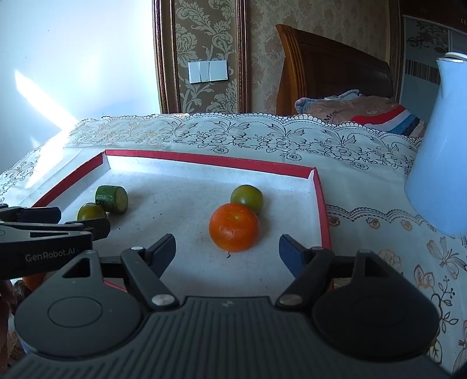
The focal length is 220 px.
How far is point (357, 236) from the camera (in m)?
0.19
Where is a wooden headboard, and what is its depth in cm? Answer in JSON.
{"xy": [321, 67], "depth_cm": 102.7}
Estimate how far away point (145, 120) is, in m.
0.53
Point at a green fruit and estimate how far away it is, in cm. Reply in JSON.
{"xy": [247, 195], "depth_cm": 20.8}
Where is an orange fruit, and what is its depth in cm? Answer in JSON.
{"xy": [234, 225], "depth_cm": 17.3}
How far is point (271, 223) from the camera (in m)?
0.21
